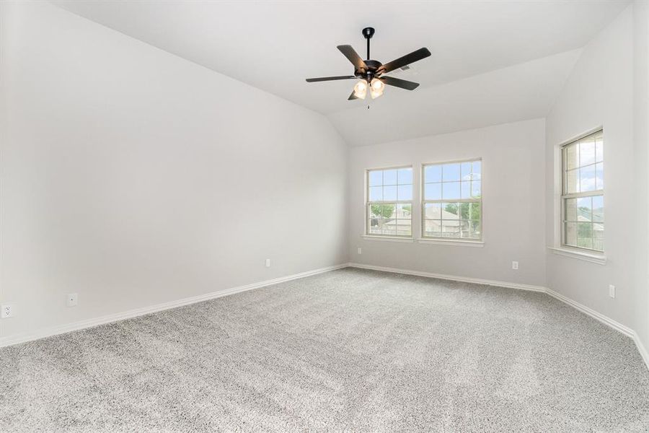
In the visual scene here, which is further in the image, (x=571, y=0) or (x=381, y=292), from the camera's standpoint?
(x=381, y=292)

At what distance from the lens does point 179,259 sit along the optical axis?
368 cm

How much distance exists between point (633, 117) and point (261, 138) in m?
4.25

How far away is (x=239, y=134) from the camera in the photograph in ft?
14.3

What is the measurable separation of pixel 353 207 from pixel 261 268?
8.57 feet

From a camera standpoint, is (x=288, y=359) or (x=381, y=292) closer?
(x=288, y=359)

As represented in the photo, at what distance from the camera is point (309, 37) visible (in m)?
3.18

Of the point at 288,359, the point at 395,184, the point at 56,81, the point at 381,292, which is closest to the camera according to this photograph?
the point at 288,359

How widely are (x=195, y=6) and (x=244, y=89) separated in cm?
169

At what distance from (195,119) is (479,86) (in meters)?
3.91

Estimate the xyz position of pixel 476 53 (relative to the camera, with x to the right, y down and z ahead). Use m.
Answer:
(1.77, -1.89, 3.49)

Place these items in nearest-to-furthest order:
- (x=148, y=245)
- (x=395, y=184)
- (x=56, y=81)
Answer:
(x=56, y=81) < (x=148, y=245) < (x=395, y=184)

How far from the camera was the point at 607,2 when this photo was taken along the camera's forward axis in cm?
264

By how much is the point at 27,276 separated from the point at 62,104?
160 centimetres

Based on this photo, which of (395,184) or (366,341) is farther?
(395,184)

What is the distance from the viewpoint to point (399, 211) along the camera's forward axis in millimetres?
5977

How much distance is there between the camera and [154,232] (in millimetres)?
3457

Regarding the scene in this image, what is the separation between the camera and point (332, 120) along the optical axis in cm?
593

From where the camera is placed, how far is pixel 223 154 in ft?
13.6

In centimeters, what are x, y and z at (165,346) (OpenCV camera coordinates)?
(-134, 110, 253)

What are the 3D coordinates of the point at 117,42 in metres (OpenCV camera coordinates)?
(-2.18, -1.82, 3.16)

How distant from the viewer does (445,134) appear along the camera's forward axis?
5270mm

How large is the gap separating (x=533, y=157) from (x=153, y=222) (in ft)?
17.4
